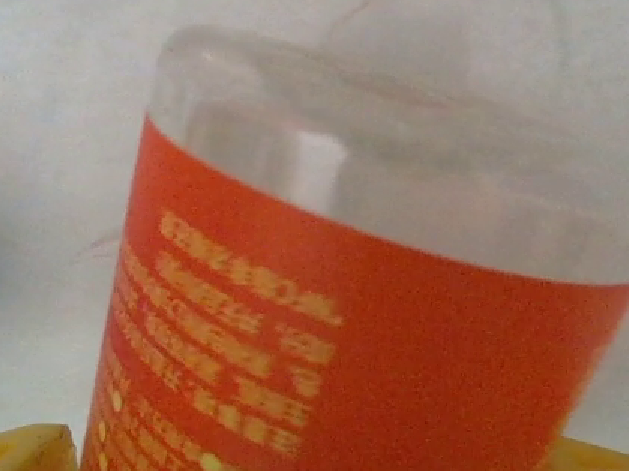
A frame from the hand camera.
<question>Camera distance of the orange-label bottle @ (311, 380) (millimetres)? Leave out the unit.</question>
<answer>60</answer>
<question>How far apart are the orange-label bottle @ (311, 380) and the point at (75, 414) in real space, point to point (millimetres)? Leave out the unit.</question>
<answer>84</answer>
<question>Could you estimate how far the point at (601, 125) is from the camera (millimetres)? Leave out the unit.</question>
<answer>98</answer>
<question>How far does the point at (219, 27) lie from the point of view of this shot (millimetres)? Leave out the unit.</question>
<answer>100</answer>
